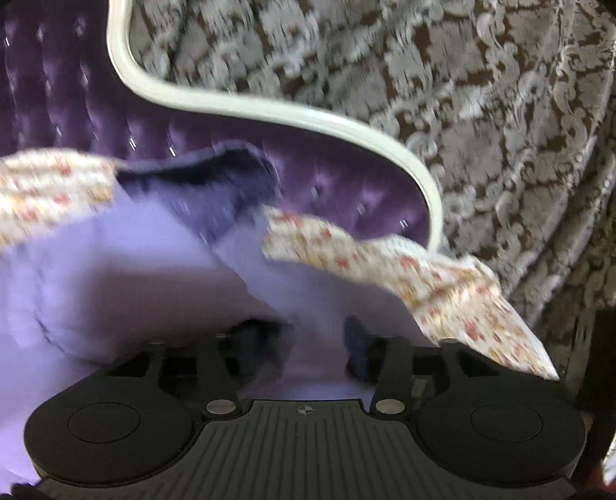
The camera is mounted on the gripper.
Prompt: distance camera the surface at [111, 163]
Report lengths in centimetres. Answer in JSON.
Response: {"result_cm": 42}

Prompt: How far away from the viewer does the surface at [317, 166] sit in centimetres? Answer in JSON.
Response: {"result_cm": 51}

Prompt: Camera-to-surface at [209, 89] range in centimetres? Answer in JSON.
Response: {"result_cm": 48}

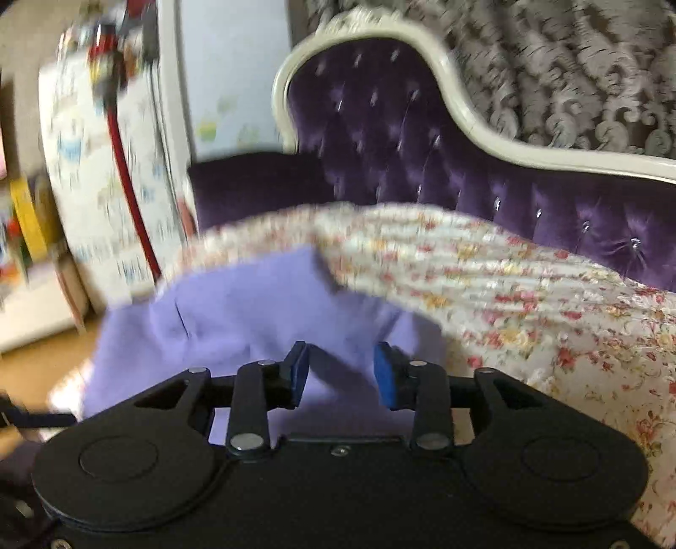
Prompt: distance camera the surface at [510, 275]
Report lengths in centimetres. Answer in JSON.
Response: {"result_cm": 40}

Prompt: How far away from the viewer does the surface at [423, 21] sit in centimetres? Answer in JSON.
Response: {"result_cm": 57}

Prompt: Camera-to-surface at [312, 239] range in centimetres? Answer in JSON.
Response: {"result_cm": 52}

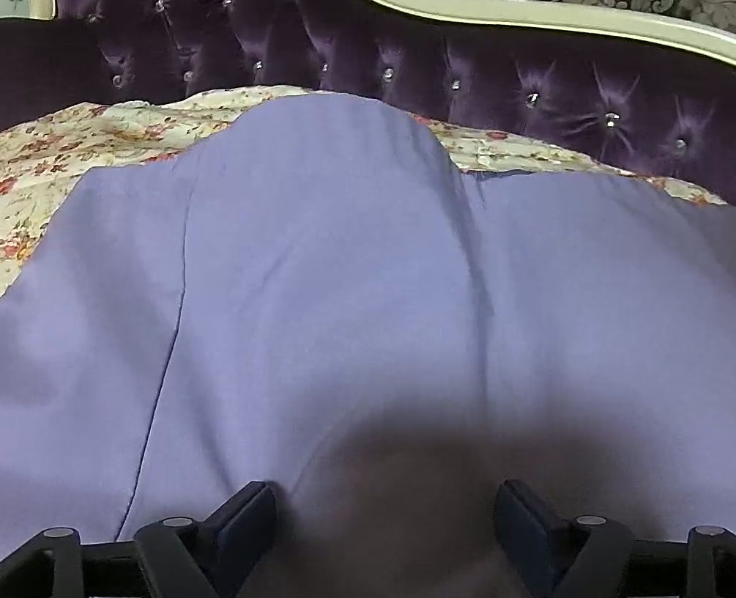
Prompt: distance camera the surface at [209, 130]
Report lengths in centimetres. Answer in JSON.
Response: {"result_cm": 50}

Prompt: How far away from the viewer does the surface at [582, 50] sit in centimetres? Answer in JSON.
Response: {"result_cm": 56}

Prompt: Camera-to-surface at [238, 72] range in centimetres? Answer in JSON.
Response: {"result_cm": 74}

